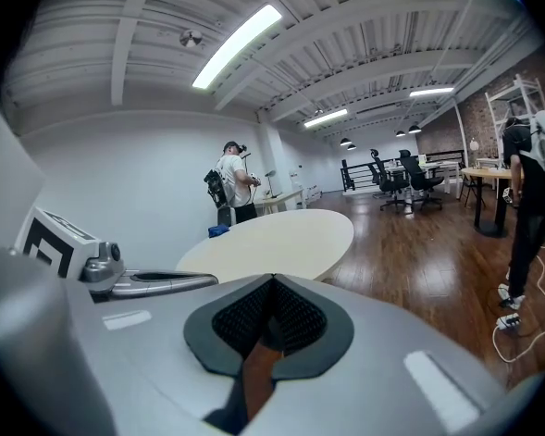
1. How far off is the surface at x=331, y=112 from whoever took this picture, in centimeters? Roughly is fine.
The surface at x=331, y=112 is at a depth of 267 centimeters.
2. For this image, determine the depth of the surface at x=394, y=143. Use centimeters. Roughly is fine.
Seen from the camera, the surface at x=394, y=143 lies at a depth of 331 centimeters.
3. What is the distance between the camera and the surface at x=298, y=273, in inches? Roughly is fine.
The surface at x=298, y=273 has a depth from the camera of 16 inches.
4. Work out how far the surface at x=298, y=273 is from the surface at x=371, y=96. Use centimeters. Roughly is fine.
As the crow flies, the surface at x=298, y=273 to the surface at x=371, y=96 is 483 centimeters.
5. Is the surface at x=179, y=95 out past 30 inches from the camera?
Yes
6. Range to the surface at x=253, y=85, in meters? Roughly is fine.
From the lens, the surface at x=253, y=85 is about 1.92 meters away.
